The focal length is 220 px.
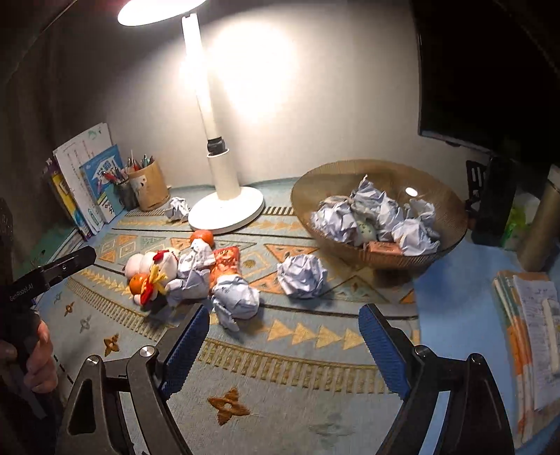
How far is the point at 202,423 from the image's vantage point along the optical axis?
14.8cm

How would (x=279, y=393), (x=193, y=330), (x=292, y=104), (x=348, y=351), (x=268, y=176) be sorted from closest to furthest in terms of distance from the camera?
(x=193, y=330) → (x=279, y=393) → (x=348, y=351) → (x=292, y=104) → (x=268, y=176)

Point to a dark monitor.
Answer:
(483, 70)

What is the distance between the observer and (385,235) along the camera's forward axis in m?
0.282

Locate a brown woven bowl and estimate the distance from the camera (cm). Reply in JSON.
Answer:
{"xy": [452, 228], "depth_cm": 23.2}

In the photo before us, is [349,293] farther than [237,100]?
No

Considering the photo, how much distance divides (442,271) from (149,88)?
72.0 centimetres

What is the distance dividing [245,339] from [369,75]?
0.453 meters

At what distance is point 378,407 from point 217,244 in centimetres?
32.4

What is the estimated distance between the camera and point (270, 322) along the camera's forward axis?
236 mm

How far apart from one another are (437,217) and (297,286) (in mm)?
248

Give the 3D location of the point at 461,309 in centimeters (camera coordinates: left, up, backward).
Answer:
(-22.9, -7.8, -19.7)

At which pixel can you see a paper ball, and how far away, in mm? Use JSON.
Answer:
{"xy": [235, 300], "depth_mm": 211}

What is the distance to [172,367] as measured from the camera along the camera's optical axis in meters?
0.065

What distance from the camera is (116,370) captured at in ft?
0.180

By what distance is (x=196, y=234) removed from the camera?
330 mm

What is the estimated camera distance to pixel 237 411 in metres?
0.160

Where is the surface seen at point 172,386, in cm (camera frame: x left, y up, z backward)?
(4.1, -5.1, -6.0)

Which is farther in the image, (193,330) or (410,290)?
(410,290)

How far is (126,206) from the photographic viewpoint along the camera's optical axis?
1.766ft
